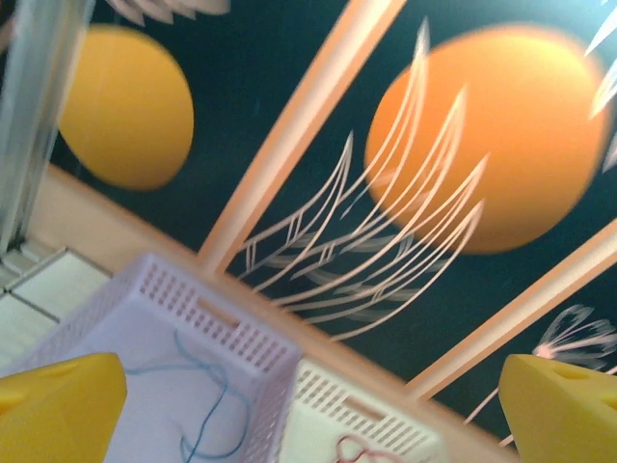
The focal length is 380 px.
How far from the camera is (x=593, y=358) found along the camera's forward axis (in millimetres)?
478

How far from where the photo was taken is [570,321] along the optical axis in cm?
46.0

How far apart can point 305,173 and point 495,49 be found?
0.22 metres

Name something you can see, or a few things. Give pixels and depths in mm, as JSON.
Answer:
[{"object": "lilac basket", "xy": [207, 307], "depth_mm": 519}]

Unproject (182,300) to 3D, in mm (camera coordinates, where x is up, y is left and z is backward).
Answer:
(-91, 170, -521)

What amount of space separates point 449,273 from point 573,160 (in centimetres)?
17.2

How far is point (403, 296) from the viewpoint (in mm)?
482

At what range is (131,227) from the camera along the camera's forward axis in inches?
19.68

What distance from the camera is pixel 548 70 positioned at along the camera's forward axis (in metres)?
0.34

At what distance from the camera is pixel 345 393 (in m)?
0.53

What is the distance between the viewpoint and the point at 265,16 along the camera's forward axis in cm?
36.1

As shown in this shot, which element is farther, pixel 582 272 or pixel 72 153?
pixel 72 153

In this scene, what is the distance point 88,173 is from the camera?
472 millimetres

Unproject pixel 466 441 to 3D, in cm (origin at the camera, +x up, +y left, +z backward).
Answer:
(-31.9, -24.5, -58.0)

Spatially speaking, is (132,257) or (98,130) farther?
(132,257)

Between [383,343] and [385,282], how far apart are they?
0.10 m

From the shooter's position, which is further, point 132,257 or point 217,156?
point 132,257

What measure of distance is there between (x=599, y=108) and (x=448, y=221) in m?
0.17
